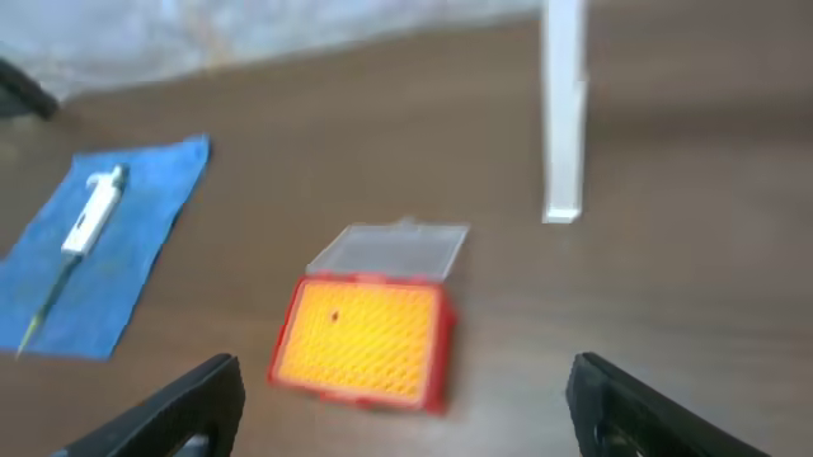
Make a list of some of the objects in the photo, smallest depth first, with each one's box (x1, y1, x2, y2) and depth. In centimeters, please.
white post: [541, 0, 587, 223], 24.8 cm
red pipette tip box: [267, 274, 456, 414], 29.7 cm
blue cloth: [0, 136, 210, 359], 48.1 cm
white plastic sheet: [0, 0, 541, 99], 73.1 cm

